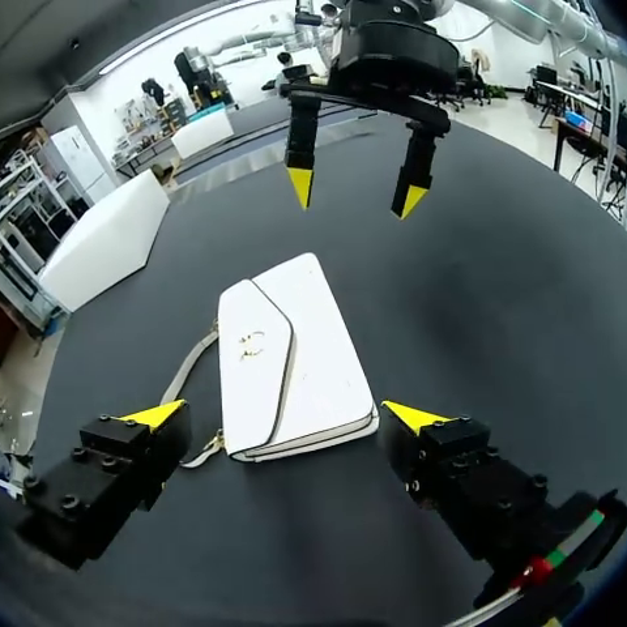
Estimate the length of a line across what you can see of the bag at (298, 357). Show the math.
Physical size ~ 13.1 cm
Opposite edges: (221, 387), (351, 338)
Size in the image = sqrt((351 - 221)**2 + (387 - 338)**2) = 139 px
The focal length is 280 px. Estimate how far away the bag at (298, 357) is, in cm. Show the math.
Distance from the camera = focal length * physical size / size in the image = 280 * 13.1 / 139 = 26.4 cm
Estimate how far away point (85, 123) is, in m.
3.30
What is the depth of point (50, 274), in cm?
52.9
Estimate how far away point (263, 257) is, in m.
0.45
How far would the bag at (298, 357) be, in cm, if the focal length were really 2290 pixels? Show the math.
Distance from the camera = focal length * physical size / size in the image = 2290 * 13.1 / 139 = 215.8 cm
